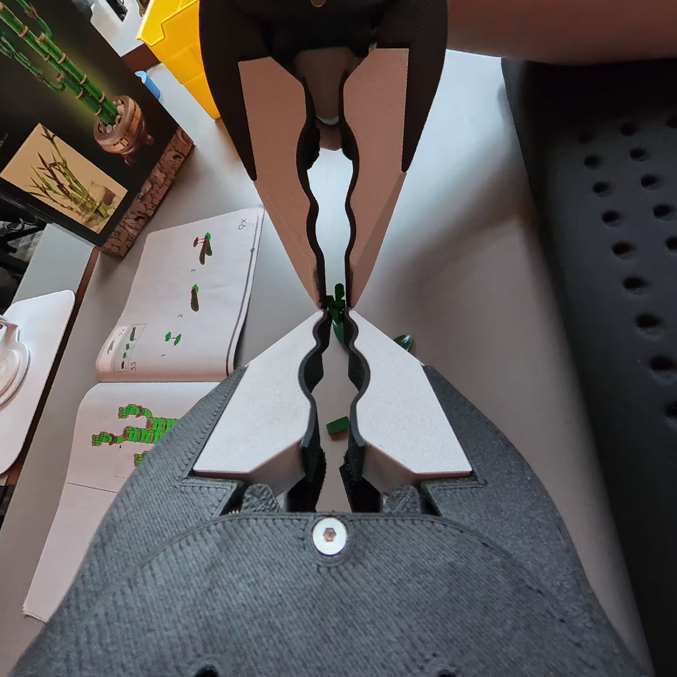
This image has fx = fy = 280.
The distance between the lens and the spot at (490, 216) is 0.22m.
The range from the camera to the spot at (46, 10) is 0.26m.
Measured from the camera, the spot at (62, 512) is 0.26m away.
